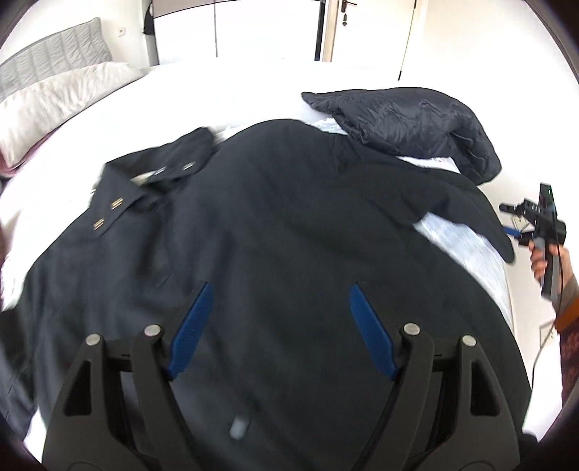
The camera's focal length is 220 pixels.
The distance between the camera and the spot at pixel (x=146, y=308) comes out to one hundred seventy-two millimetres.
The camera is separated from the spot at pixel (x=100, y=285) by one hundred eighty-seven millimetres.
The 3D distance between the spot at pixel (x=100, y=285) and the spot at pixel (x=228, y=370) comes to one hundred seventy-eight millimetres.
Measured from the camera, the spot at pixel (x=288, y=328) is one hundred seventy-eight millimetres away.
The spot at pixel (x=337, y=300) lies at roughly one hundred ninety-six millimetres from the camera.
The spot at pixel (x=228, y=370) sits one hundred fifty-four millimetres from the camera.
